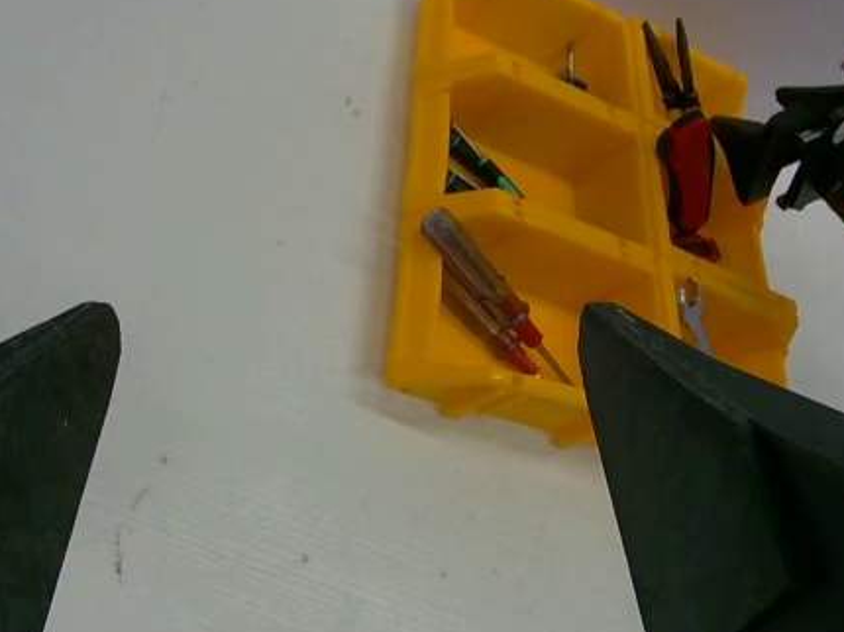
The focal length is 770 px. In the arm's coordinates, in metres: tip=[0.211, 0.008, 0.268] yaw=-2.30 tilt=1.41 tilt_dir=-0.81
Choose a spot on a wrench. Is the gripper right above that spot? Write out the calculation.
Wrench: pixel (691, 316)
Spot straight below the gripper: (119, 525)
Offset right in the image ≈ 0.346 m
Offset up in the image ≈ 0.146 m
Image right, in the arm's axes = (cos(yaw), sin(yaw)) = (cos(-2.30), sin(-2.30)) = (-0.666, -0.746)
Image up, in the arm's axes = (-sin(yaw), cos(yaw)) = (0.746, -0.666)
Move = offset right × image right + offset up × image up = 0.346 × (-0.666, -0.746) + 0.146 × (0.746, -0.666) = (-0.122, -0.355) m
New position = tip + move = (0.211, 0.008) + (-0.122, -0.355) = (0.089, -0.347) m
Length of the move = √((-0.122)² + (-0.355)²) = 0.375 m
Lined up (within 0.02 m)? 0.375 ≥ 0.02, so no
